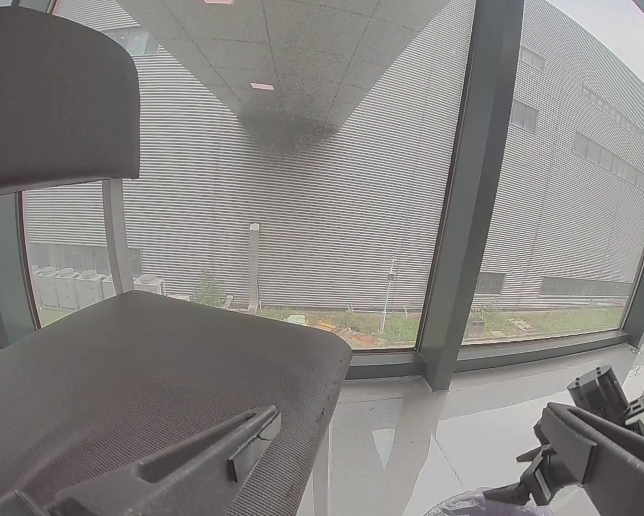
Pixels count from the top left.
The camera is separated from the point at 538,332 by 40 in.
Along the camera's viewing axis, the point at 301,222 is 32 in out.
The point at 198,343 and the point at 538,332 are 52 in apart.
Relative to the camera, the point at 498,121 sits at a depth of 24 in.
